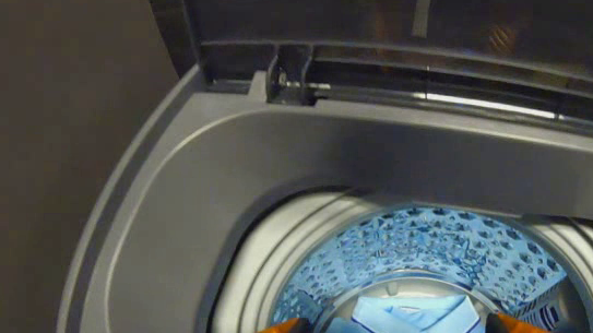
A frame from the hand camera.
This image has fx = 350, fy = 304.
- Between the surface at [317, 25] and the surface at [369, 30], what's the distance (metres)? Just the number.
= 0.033
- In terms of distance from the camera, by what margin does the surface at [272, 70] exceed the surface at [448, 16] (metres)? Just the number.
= 0.057
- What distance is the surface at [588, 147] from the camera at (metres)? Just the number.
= 0.139
